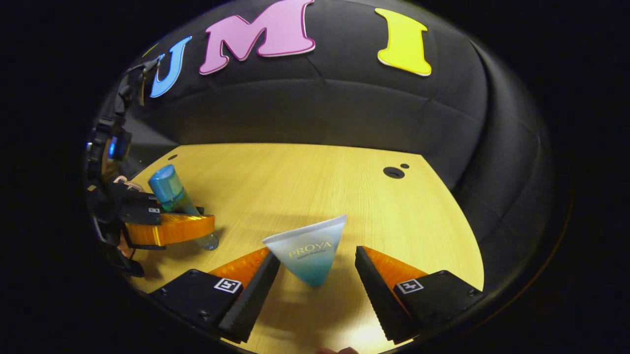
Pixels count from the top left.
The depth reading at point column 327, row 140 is 47.0 cm.
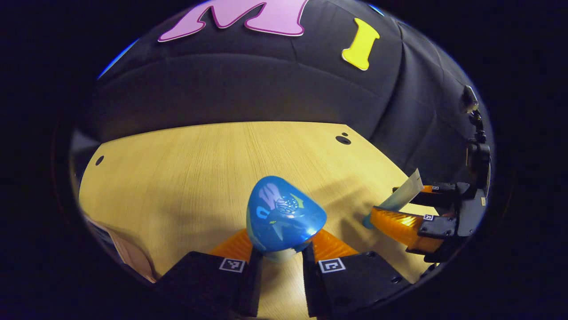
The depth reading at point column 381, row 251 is 15.6 cm.
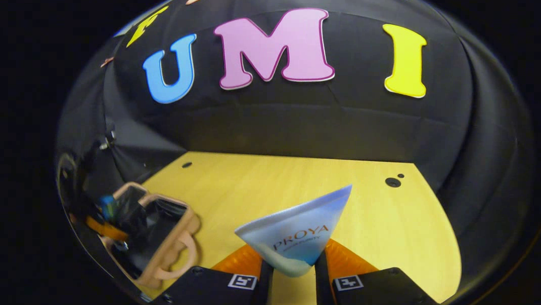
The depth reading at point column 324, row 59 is 36.6 cm.
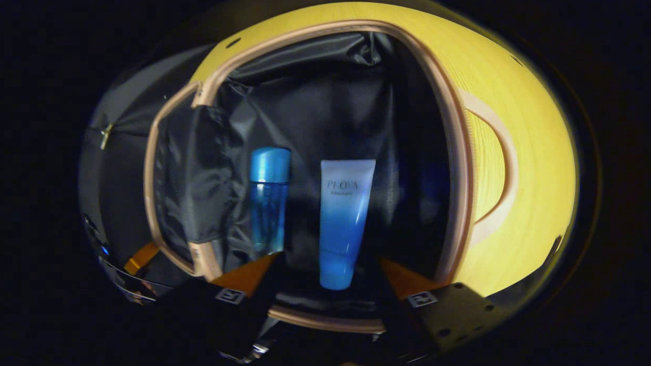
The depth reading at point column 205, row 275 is 12.8 cm.
